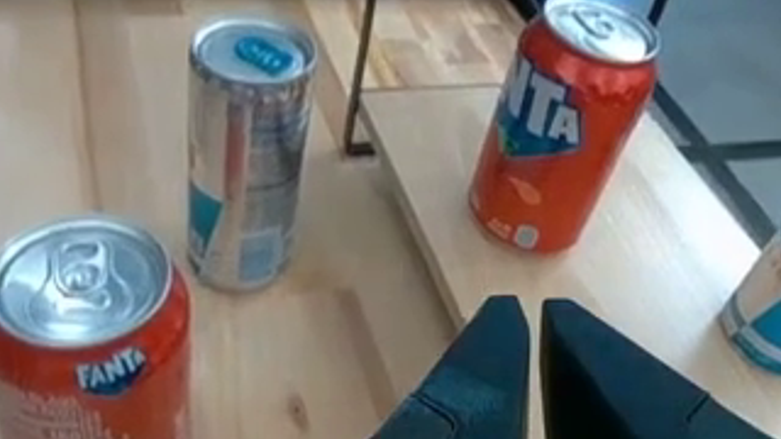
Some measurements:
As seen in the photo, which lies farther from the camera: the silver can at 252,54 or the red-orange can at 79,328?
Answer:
The silver can
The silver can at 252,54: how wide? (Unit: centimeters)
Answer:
5.0 cm
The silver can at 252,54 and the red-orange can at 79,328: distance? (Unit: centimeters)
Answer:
14.2 cm
